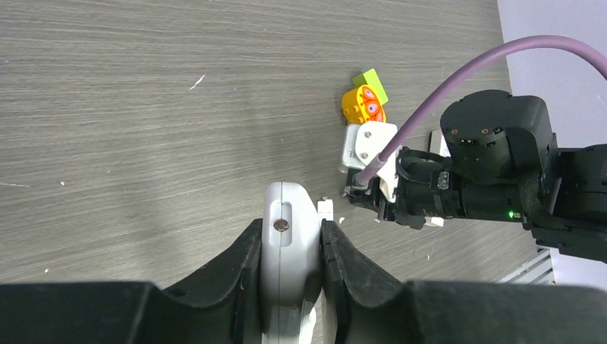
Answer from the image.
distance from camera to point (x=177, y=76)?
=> 35.8 centimetres
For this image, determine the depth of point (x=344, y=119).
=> 47.7 centimetres
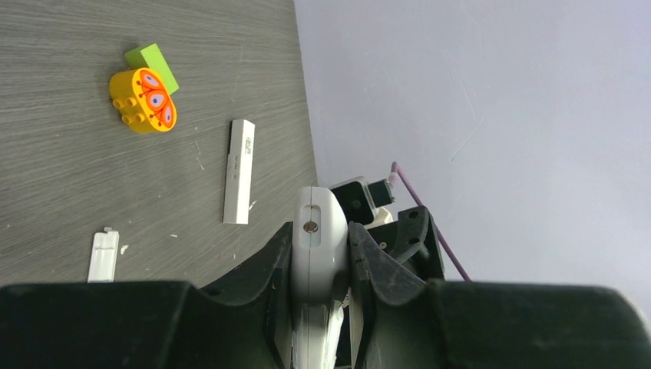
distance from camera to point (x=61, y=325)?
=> 3.2 centimetres
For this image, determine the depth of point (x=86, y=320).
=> 3.2 centimetres
